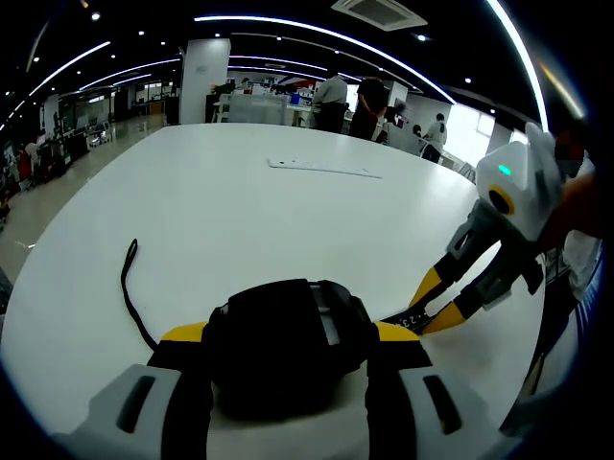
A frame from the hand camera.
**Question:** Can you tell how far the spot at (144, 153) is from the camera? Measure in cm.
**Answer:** 40.5 cm from the camera.

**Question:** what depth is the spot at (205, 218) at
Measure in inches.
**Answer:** It's about 9.4 in away.

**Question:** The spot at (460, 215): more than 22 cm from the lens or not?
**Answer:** yes

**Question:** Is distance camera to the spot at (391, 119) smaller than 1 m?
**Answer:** no

